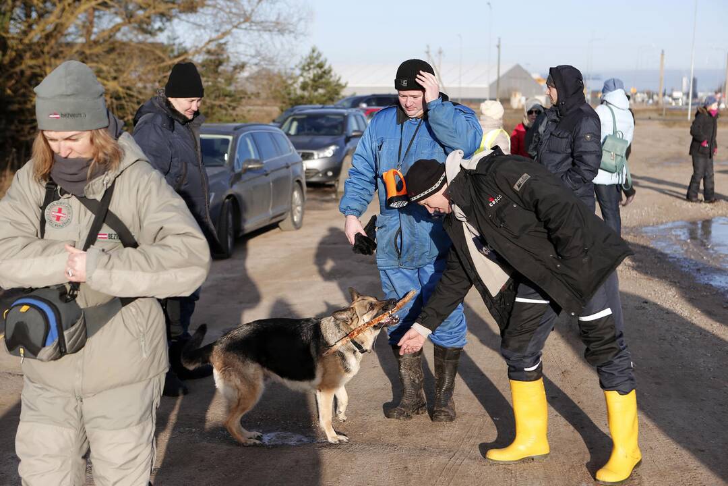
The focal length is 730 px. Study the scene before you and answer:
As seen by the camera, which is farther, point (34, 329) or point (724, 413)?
point (724, 413)

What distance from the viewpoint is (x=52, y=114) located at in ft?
8.46

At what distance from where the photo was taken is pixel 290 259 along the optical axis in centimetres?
1022

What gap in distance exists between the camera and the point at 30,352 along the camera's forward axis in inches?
98.2

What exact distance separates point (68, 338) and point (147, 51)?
698 inches

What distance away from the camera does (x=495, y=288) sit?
13.4 ft

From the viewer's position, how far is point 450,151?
4695 mm

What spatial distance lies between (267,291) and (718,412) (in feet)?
16.4

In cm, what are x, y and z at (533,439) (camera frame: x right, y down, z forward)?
(99, 114, 425)

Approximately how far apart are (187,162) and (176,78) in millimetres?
596

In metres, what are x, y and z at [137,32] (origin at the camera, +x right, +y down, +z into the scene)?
(-5.83, -5.39, 18.78)

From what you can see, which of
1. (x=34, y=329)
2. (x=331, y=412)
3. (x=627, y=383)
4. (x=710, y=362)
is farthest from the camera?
(x=710, y=362)

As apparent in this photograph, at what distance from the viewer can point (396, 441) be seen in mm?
4652

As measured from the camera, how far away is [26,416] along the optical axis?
274 cm

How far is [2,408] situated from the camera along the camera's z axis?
5043mm

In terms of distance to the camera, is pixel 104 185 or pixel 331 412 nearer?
pixel 104 185

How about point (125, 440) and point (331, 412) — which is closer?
point (125, 440)

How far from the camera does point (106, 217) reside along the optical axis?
2662 mm

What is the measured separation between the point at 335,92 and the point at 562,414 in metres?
33.9

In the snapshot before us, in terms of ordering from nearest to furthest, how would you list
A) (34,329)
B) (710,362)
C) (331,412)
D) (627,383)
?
(34,329) → (627,383) → (331,412) → (710,362)

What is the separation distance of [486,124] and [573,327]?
101 inches

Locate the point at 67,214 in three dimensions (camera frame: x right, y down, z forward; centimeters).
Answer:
(-108, -10, 267)

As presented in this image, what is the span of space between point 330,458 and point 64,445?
1.97m
